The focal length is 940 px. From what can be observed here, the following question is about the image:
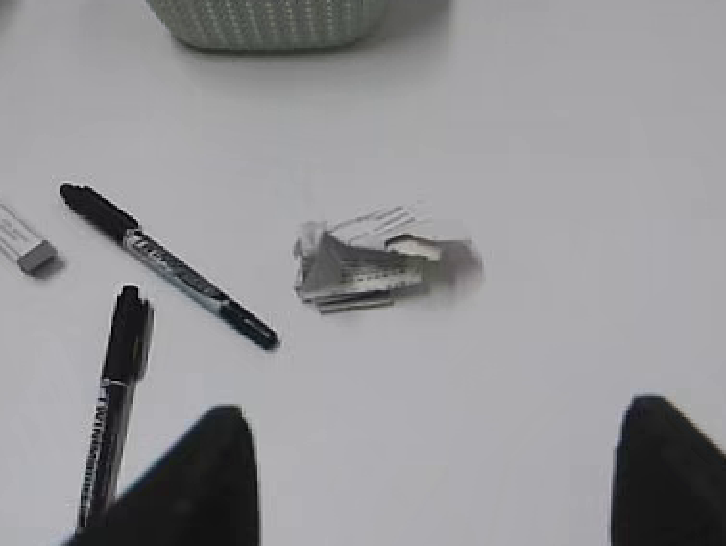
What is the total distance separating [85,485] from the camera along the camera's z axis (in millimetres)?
368

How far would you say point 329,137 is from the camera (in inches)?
18.78

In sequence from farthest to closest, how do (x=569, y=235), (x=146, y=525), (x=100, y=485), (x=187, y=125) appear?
(x=187, y=125), (x=569, y=235), (x=100, y=485), (x=146, y=525)

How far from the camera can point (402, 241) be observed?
1.347 feet

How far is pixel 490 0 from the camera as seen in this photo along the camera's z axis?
1.742 feet

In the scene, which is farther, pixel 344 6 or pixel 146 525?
pixel 344 6

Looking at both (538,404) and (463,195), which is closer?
(538,404)

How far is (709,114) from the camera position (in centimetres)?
46.4

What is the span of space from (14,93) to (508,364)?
0.302 m

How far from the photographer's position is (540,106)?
0.478 metres

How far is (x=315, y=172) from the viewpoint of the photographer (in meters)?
0.463

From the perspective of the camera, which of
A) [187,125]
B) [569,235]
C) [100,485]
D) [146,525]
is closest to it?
[146,525]

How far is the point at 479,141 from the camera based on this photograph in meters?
0.466

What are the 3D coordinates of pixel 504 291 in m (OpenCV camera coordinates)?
(0.062, 0.008, 0.411)

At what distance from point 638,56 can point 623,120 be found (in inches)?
1.92

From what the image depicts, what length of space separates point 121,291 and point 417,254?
0.132m

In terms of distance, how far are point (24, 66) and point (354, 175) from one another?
0.654 ft

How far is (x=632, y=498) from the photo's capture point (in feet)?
0.356

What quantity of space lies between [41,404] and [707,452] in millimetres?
343

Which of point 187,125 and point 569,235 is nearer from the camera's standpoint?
point 569,235

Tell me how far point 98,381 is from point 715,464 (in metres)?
0.339

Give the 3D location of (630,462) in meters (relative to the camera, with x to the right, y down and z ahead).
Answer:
(0.031, 0.022, 0.109)

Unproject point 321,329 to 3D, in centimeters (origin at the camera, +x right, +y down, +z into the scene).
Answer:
(-1.8, 2.4, 40.7)
